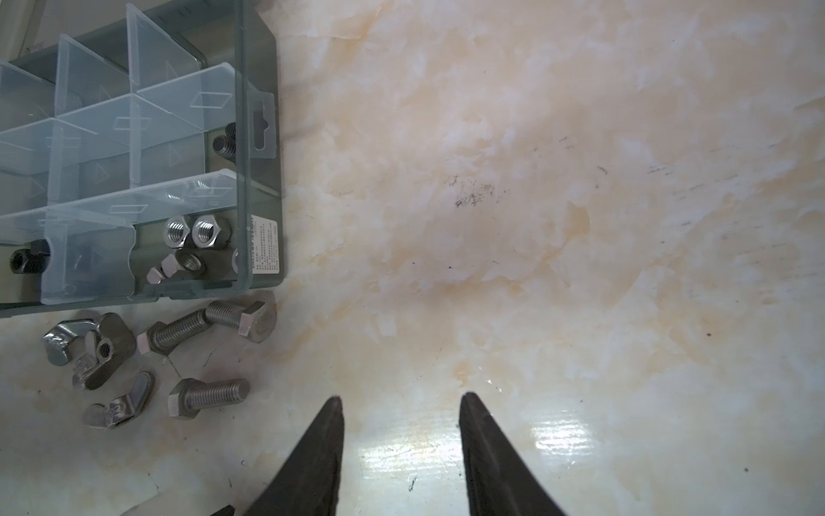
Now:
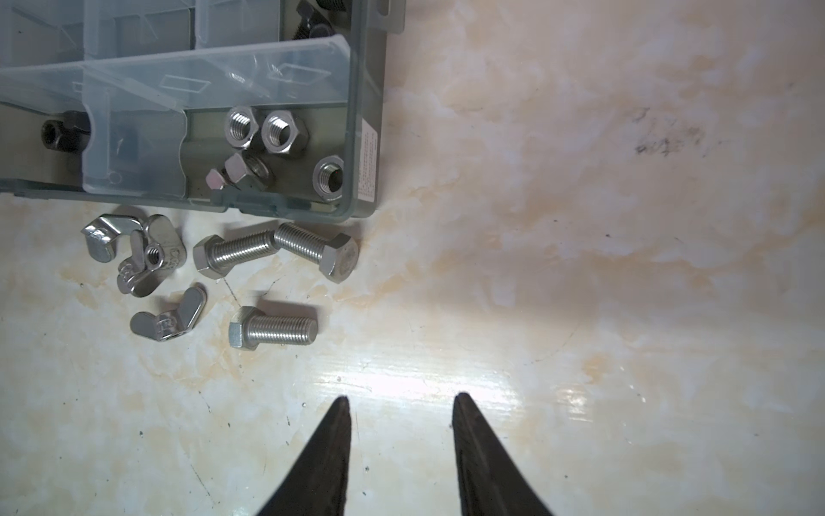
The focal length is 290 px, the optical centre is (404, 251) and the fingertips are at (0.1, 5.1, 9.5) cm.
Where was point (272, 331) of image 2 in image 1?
[206, 396]
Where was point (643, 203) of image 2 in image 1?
[468, 240]
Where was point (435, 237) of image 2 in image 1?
[332, 291]
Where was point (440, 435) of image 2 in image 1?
[359, 465]
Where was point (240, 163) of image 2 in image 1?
[173, 261]
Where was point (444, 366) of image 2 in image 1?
[353, 398]
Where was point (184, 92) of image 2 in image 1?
[129, 213]
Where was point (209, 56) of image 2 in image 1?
[140, 191]
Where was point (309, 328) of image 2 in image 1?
[238, 387]
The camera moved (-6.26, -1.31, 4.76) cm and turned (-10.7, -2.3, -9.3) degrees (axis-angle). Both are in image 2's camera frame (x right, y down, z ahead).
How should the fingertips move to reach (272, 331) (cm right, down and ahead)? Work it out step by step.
Match in image 1: (206, 396)
Lens distortion: small
Without the rotation = (206, 396) rotated by (10.7, 2.3, 9.3) degrees = (219, 302)
Disparity in x = 219 - 272 = -53 px
Pixels from centre = 219 - 404 = -185 px
Depth = (focal length · move right - pixels from centre · move ahead) / disparity = (290 · (-6.26) - (-185) · 4.76) / (-53) = (-1815.4 - (-880.6)) / (-53) = -934.8 / (-53) = 17.6 cm
Right of the camera ≈ -8.1 cm
Down from the camera ≈ 4.6 cm
From the fingertips = (right, down, depth) - fingertips = (-8.1, 4.6, 17.6) - (0.1, 5.1, 9.5) = (-8.2, -0.5, 8.1) cm
If I closed now, would that point be between the fingertips? no
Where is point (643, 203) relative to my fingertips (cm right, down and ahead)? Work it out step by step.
Match in image 1: (468, 240)
Lens distortion: small
Without the rotation = (468, 240) rotated by (10.7, 2.3, 9.3) degrees = (487, 197)
Disparity in x = 487 - 643 = -156 px
Pixels from centre = 487 - 404 = 83 px
Depth = (focal length · move right - pixels from centre · move ahead) / disparity = (290 · (-6.26) - 83 · 4.76) / (-156) = (-1815.4 - 395.08) / (-156) = -2210.48 / (-156) = 14.2 cm
Right of the camera ≈ 11.8 cm
Down from the camera ≈ -2.2 cm
From the fingertips = (right, down, depth) - fingertips = (11.8, -2.2, 14.2) - (0.1, 5.1, 9.5) = (11.7, -7.3, 4.7) cm
If I closed now, would that point be between the fingertips? no
